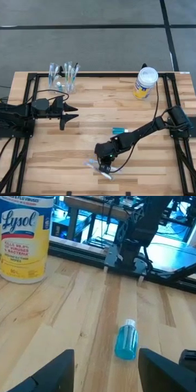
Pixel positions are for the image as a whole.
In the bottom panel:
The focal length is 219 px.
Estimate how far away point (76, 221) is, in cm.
188.9
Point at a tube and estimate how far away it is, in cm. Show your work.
Location: (126, 339)
Edge pixels: (116, 337), (137, 341)
Apparent span = √((137 - 116)² + (341 - 337)²) = 21 px
Physical span ≈ 3.6 cm
Depth = focal length · physical span / apparent span = 219 · 3.6 / 21 = 37.5 cm
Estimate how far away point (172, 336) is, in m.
0.437
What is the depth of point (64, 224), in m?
2.447
